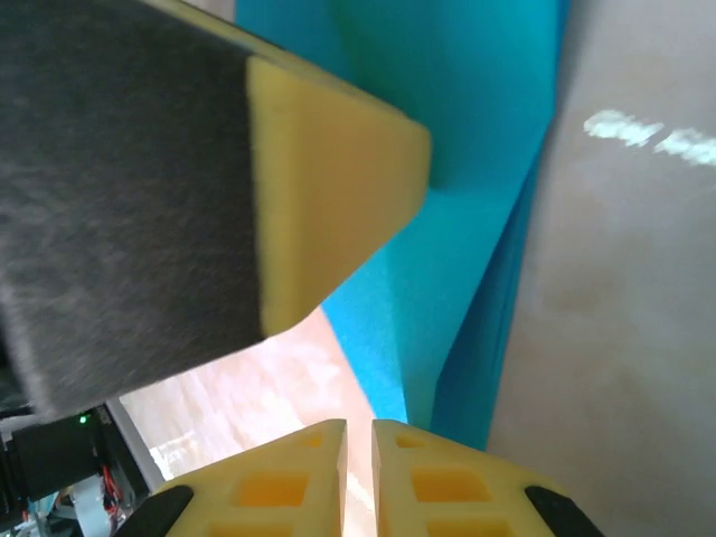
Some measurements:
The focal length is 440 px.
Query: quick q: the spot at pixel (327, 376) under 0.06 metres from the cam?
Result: Nope.
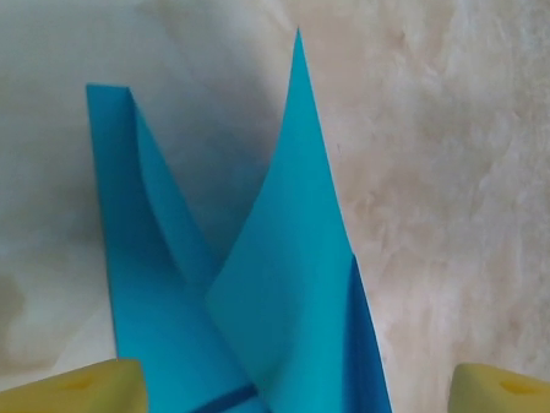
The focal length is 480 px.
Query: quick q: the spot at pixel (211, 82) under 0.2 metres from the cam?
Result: Yep.
